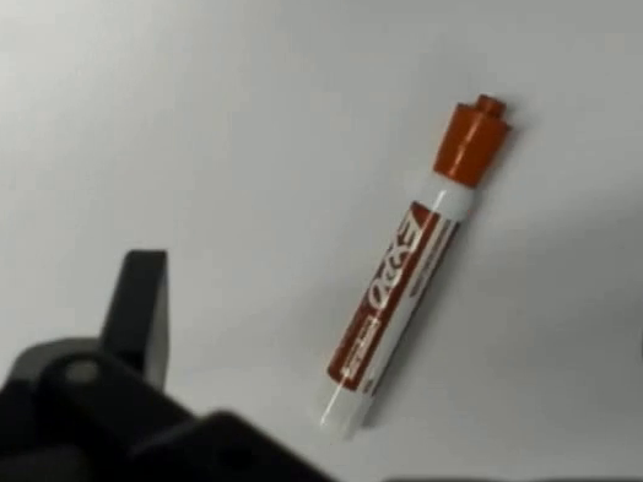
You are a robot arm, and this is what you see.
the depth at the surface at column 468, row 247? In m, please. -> Roughly 0.297 m from the viewpoint.
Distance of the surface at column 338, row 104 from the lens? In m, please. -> Estimated at 0.291 m.
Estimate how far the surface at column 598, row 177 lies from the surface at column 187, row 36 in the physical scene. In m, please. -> They're about 0.138 m apart.
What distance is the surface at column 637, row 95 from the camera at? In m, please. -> The camera is 0.286 m from the surface at column 637, row 95.
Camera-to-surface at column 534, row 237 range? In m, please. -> It's 0.295 m away.
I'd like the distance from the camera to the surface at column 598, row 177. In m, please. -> Somewhere near 0.291 m.
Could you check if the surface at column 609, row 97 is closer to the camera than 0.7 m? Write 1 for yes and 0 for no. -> 1
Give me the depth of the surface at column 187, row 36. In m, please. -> It's 0.290 m away.
